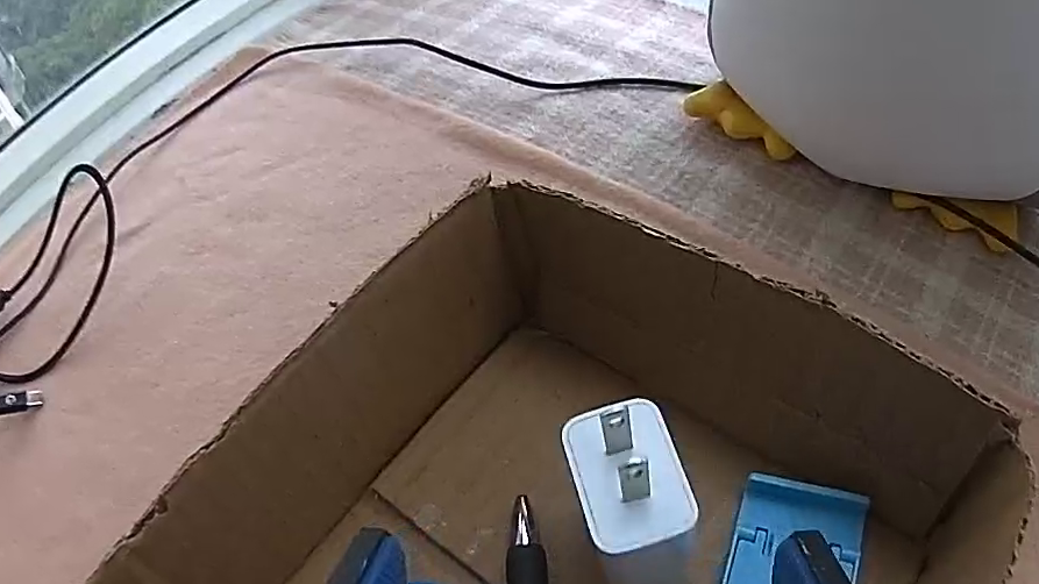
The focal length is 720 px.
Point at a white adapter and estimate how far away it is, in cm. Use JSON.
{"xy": [638, 501], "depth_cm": 15.7}
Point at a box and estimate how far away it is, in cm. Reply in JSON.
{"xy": [534, 307], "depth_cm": 24.0}
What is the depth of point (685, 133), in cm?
31.1
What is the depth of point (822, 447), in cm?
19.4
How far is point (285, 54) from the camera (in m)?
0.394
